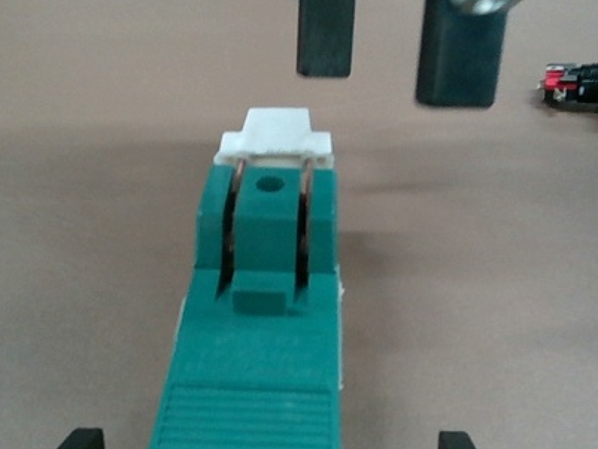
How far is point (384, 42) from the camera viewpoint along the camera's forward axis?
1.330 feet

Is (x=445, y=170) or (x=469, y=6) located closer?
(x=469, y=6)

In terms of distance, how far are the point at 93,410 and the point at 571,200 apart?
0.214 m

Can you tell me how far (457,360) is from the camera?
18.5 cm

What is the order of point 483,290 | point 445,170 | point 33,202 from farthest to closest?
1. point 445,170
2. point 33,202
3. point 483,290

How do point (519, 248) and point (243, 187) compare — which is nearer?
point (243, 187)

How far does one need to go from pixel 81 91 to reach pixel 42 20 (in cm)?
13.3

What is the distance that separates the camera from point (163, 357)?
0.603 feet

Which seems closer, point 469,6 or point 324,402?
point 324,402

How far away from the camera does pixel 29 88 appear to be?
337mm

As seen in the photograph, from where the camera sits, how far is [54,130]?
0.981 ft

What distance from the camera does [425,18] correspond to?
17.7cm

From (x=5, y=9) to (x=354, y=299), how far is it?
387 mm

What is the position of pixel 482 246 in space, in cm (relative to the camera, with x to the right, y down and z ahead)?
(7.4, 0.9, 23.0)

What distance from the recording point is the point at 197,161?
0.277m

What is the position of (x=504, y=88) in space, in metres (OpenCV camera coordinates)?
(0.125, -0.082, 0.351)

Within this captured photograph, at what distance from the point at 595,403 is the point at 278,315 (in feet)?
0.333

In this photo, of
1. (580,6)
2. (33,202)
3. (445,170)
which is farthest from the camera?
(580,6)

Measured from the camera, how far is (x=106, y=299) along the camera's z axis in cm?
20.4

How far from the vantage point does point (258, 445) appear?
0.418 ft

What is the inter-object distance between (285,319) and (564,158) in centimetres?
19.8

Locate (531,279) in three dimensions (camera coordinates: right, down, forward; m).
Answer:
(0.088, 0.021, 0.215)

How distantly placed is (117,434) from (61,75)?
259 mm
